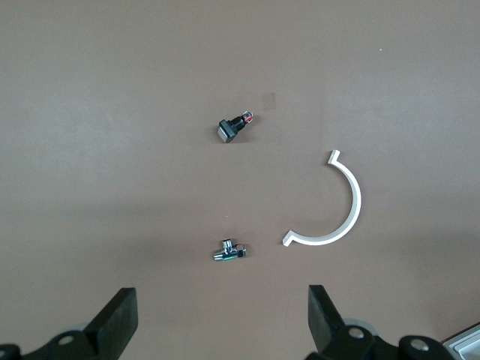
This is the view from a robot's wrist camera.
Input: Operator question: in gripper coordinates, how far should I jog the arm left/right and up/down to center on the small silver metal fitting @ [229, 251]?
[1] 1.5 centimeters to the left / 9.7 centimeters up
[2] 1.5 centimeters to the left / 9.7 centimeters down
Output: 2
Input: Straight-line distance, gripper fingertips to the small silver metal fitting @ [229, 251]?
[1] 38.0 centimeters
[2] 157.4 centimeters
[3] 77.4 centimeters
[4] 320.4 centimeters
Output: 1
